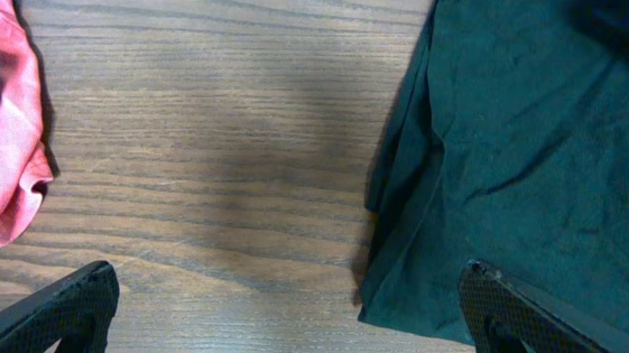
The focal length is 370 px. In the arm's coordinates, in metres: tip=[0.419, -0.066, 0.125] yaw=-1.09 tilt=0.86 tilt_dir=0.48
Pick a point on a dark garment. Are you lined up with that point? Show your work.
Dark garment: at (507, 186)
Spot straight below the gripper: (286, 296)
Offset right in the picture: about 0.144 m
Offset up in the picture: about 0.069 m
Picture right, in the arm's axes = (cos(yaw), sin(yaw)) = (cos(-1.09), sin(-1.09)) = (0.462, -0.887)
Picture up, in the arm's axes = (-sin(yaw), cos(yaw)) = (0.887, 0.462)
Move = offset right * picture right + offset up * picture up = 0.144 * (0.462, -0.887) + 0.069 * (0.887, 0.462) = (0.128, -0.096) m
Goal = tip + move = (0.419, -0.066) + (0.128, -0.096) = (0.547, -0.162) m
Length of the move = sqrt(0.128^2 + (-0.096)^2) = 0.160 m
Lined up (within 0.02 m)? 0.160 >= 0.02, so no
